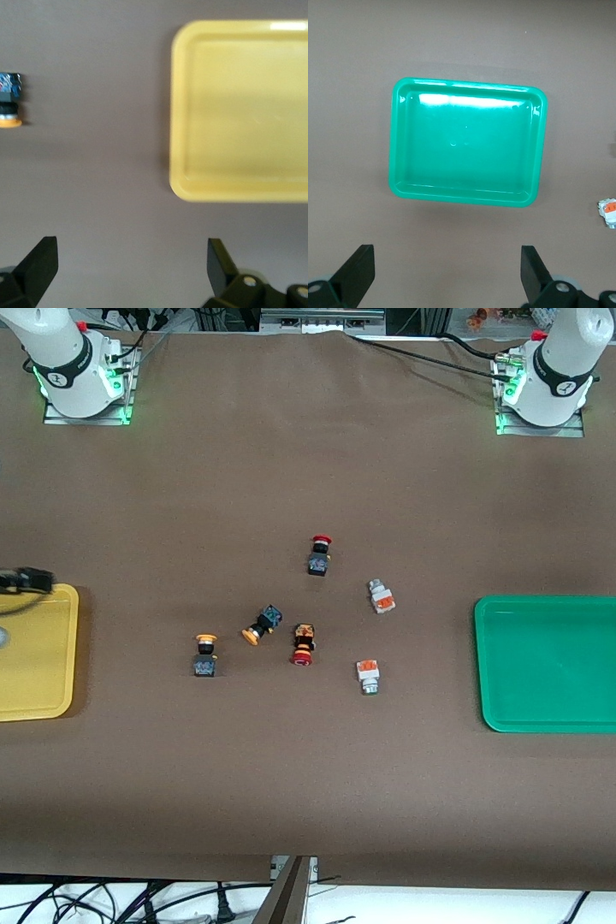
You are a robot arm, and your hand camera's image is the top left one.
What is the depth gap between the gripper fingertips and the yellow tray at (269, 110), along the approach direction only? 23.3 centimeters.
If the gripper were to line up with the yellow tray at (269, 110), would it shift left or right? Right.
